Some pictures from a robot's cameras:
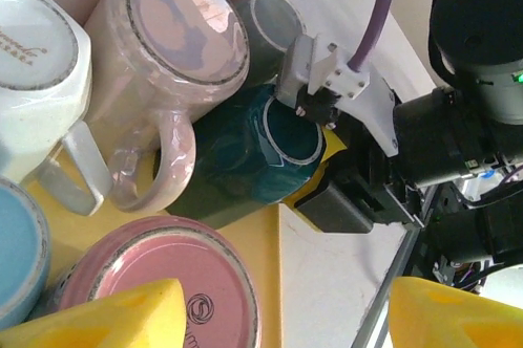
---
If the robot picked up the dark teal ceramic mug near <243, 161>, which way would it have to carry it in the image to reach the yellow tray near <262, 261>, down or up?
down
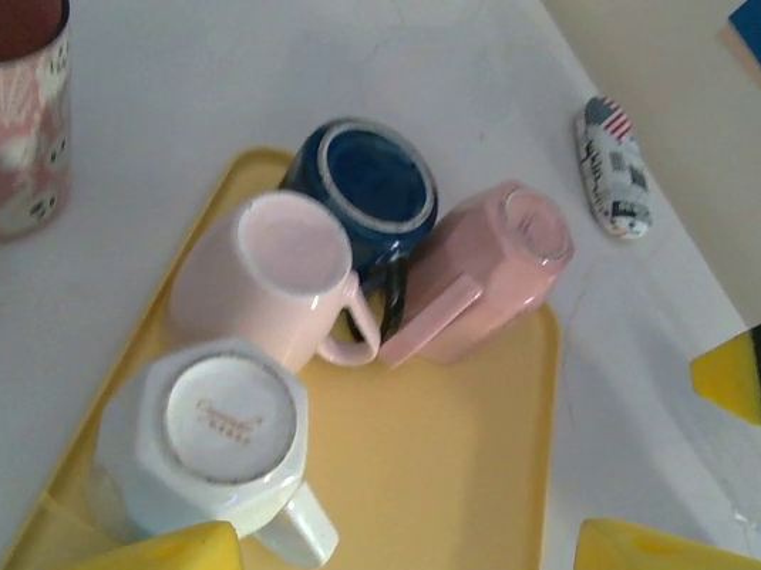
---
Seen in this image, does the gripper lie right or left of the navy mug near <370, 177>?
right
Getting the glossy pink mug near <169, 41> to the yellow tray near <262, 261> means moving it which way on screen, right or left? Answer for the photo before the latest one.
right
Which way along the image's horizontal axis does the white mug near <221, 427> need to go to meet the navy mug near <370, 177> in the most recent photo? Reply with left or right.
right
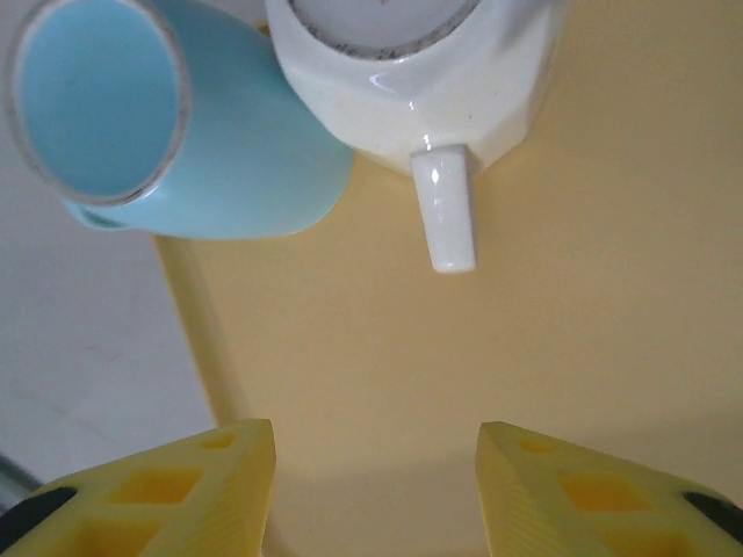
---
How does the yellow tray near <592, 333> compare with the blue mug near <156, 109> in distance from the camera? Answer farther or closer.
farther
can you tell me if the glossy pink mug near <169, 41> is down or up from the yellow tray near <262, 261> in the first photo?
up
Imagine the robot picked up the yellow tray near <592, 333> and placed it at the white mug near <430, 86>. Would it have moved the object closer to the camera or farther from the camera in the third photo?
closer
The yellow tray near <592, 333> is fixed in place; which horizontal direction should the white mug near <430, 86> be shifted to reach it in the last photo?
right
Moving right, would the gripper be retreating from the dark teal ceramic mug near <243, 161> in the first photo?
yes
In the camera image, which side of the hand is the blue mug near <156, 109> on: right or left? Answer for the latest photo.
left
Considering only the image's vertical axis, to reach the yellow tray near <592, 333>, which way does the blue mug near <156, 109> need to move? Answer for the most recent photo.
down
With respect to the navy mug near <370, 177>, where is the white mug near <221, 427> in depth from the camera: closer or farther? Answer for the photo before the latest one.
closer
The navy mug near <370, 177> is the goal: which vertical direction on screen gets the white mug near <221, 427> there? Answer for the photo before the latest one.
up
